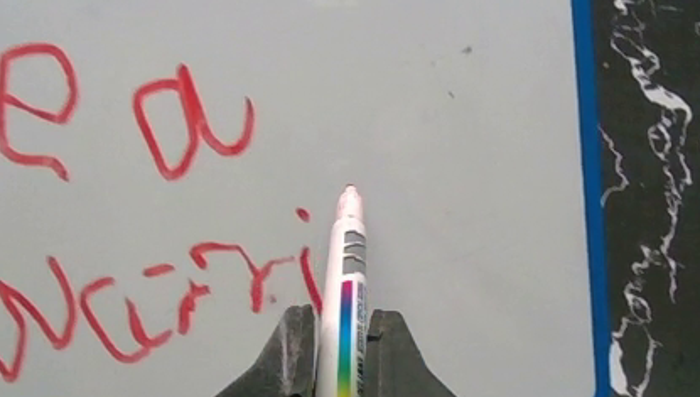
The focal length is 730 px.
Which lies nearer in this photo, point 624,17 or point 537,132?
point 537,132

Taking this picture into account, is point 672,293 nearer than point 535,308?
No

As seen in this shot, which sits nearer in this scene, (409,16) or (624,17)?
(409,16)

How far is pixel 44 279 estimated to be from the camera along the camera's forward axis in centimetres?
25.2

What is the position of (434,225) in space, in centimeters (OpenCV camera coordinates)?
(2.9, 1.0, 25.2)

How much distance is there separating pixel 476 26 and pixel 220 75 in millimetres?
84

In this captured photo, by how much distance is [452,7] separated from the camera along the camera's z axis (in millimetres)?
235

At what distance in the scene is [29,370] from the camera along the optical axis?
0.258 metres

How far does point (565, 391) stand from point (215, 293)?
133 mm

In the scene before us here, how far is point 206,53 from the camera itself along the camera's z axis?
238 millimetres

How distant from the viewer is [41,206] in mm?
246

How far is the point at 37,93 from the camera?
23.8 cm

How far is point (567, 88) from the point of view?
0.241 m

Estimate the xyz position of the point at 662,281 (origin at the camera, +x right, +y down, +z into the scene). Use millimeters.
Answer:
(148, 39, 337)

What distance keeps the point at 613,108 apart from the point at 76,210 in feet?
0.998

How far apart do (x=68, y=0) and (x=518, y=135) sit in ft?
0.489

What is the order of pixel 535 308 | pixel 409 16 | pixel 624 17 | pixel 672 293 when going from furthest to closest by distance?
pixel 624 17 → pixel 672 293 → pixel 535 308 → pixel 409 16

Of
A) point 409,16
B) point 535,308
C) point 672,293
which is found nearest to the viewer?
point 409,16

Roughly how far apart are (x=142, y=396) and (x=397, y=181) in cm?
11.9

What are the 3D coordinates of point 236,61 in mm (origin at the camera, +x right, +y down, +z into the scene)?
(-36, -43, 238)

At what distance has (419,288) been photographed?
257 millimetres

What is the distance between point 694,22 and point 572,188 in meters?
0.284

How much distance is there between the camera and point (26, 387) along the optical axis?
0.260 m
